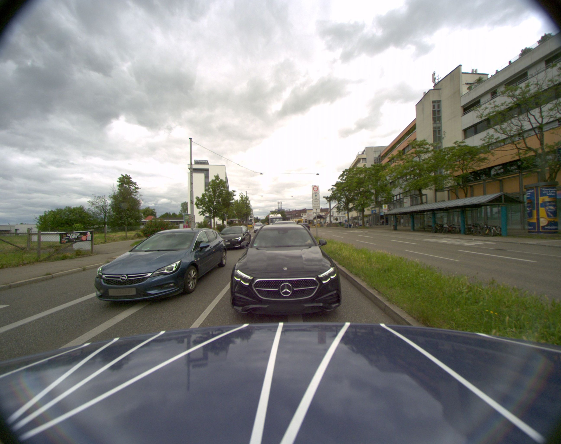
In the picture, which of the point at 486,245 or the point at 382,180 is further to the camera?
the point at 382,180

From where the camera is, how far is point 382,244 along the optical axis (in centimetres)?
1463

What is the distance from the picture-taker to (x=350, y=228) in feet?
137

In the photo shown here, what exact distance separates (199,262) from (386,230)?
102 feet

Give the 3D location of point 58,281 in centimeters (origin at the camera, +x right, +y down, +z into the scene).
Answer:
(-725, 185, 641)

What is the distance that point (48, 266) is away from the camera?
8141 mm

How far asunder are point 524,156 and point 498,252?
1600 centimetres

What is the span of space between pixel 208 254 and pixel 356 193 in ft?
129

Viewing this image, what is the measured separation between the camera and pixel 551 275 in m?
6.21

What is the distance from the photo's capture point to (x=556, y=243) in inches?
507

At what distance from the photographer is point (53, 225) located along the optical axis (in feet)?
117

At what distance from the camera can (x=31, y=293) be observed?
5.30 metres

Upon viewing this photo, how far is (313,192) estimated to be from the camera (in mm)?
14382

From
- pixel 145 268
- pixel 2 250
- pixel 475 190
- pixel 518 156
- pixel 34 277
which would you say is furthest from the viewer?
pixel 475 190

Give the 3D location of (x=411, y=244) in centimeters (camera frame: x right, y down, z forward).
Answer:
(994, 150, 1506)

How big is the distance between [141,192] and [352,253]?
6335 centimetres

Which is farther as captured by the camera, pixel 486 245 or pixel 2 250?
pixel 486 245

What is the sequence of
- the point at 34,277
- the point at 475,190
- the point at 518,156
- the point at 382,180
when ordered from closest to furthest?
the point at 34,277, the point at 518,156, the point at 475,190, the point at 382,180

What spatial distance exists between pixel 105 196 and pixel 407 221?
68.0 m

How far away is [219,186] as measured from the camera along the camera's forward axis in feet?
91.6

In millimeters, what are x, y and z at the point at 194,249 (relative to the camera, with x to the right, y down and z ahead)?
(-2243, 645, 5064)

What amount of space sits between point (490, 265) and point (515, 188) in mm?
25572

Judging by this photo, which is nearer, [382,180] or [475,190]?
[475,190]
